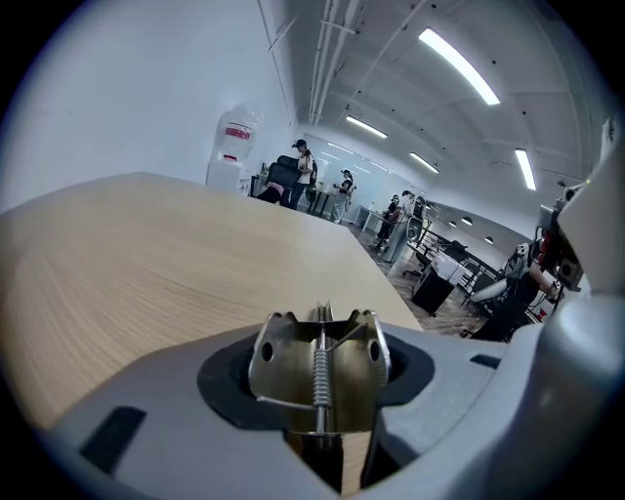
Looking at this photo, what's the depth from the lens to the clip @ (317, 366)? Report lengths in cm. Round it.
9 cm

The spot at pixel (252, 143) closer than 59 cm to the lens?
No

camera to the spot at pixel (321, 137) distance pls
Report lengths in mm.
4179 mm

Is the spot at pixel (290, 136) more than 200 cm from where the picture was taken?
Yes

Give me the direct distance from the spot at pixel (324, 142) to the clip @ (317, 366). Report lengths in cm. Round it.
551 cm

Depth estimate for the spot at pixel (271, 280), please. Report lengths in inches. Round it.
7 in

